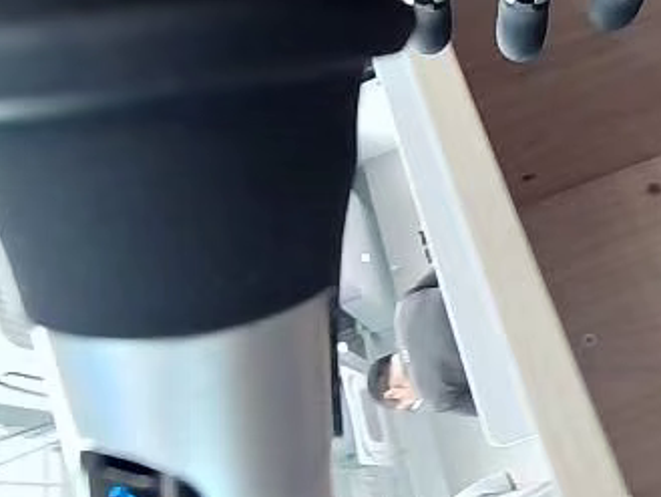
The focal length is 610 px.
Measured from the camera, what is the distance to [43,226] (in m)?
0.067

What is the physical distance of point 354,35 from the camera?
6.5 centimetres

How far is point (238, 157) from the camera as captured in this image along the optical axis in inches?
2.55

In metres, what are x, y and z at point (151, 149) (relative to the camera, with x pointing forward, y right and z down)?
(0.062, -0.017, -0.010)

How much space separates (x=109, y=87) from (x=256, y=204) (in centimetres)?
1.9

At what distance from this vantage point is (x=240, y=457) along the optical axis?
8.2cm

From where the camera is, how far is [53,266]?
70 millimetres

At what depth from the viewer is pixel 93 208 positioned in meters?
0.064

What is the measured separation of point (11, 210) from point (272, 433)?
0.132ft

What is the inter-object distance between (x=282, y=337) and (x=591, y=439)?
0.154 metres

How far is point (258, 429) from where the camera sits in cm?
8.0

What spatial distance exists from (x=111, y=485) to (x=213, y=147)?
53 millimetres

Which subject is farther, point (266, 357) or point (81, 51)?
point (266, 357)

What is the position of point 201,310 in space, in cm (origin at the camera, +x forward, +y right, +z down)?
(7.1, -1.4, 0.7)

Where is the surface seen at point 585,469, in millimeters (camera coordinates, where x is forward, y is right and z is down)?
(186, 81, 71)

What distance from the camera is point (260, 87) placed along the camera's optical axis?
0.062 meters

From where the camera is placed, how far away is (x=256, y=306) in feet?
0.241

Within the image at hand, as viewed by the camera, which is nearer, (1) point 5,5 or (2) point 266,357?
(1) point 5,5
